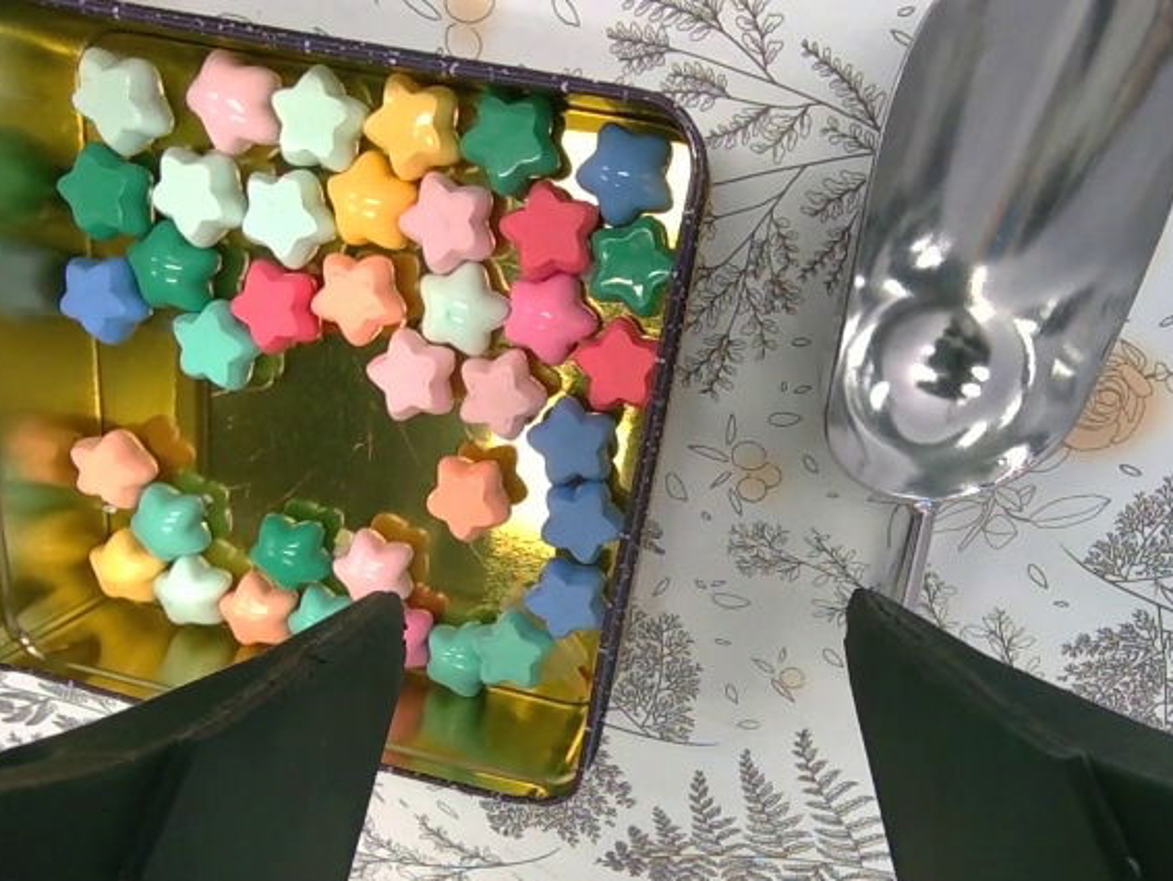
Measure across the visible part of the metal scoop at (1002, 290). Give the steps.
Physical size: about 5.6 cm
Edges: (858, 252), (1122, 323)
Size in pixels = sqrt((1122 - 858)^2 + (323 - 252)^2) = 273 px
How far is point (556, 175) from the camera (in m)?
0.205
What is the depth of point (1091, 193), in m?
0.149
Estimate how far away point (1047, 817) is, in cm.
7.8
